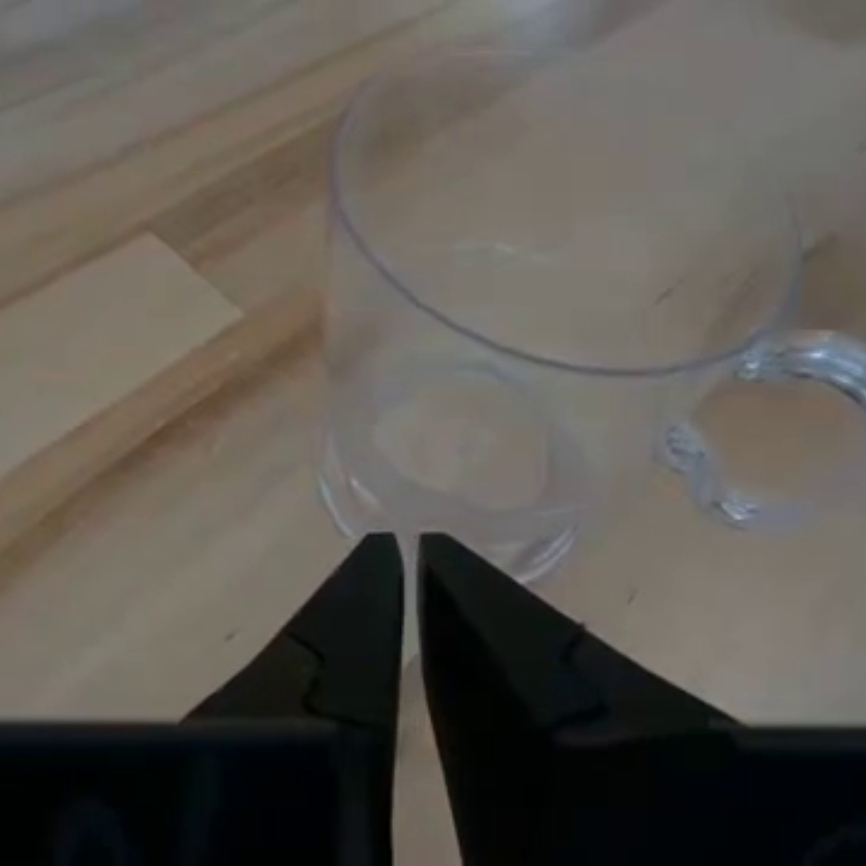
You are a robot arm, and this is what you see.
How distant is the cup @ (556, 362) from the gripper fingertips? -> About 10.4 centimetres
